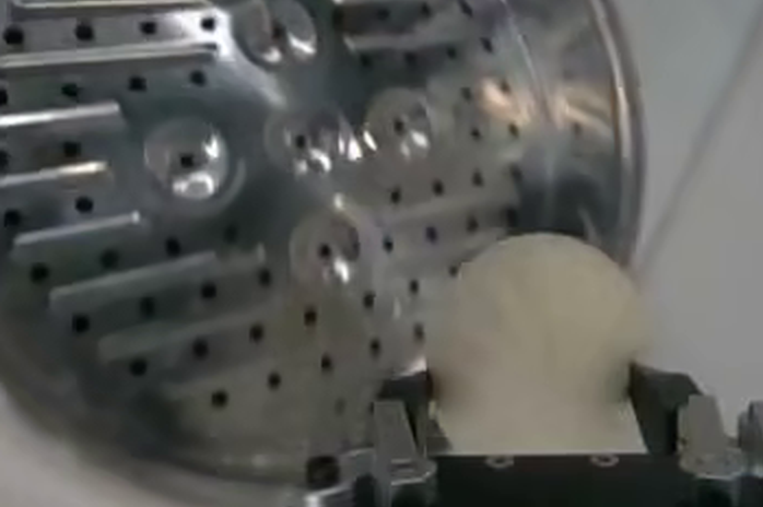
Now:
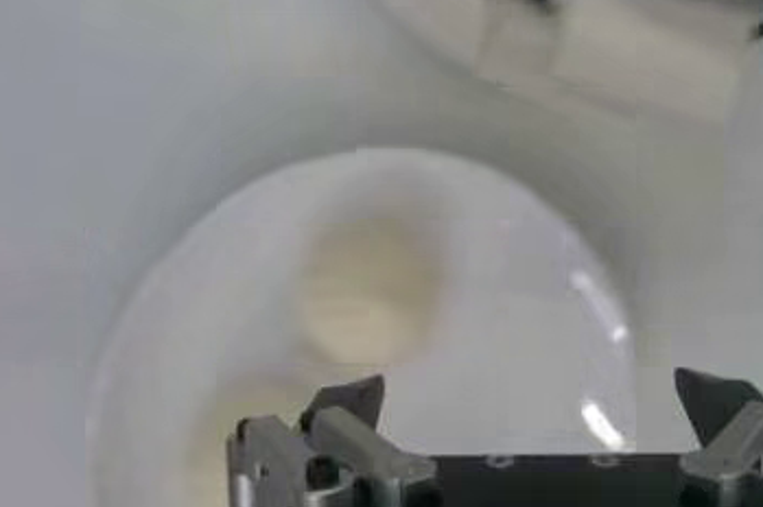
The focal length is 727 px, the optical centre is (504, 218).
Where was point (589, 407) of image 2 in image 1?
out of view
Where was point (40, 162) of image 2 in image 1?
out of view
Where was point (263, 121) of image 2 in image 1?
out of view
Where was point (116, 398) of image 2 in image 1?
out of view
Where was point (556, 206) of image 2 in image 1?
out of view
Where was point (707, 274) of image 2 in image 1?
out of view
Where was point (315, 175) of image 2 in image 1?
out of view
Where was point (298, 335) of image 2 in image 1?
out of view
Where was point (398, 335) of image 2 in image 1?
out of view
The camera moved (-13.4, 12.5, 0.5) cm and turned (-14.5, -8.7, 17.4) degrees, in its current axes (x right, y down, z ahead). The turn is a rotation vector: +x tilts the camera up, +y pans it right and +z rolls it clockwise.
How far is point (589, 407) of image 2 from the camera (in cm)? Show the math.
Same point in image 1: out of view, so can't triangulate
Estimated depth: about 45.7 cm
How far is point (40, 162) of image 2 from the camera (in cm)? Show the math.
Same point in image 1: out of view, so can't triangulate
Estimated depth: about 36.9 cm
